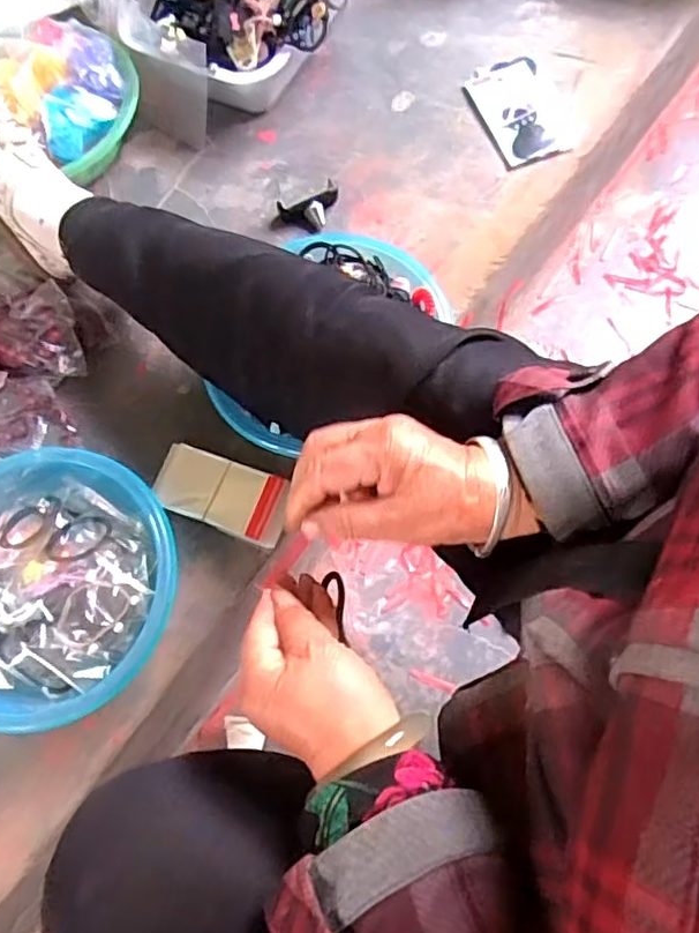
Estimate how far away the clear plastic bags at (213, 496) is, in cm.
63.5
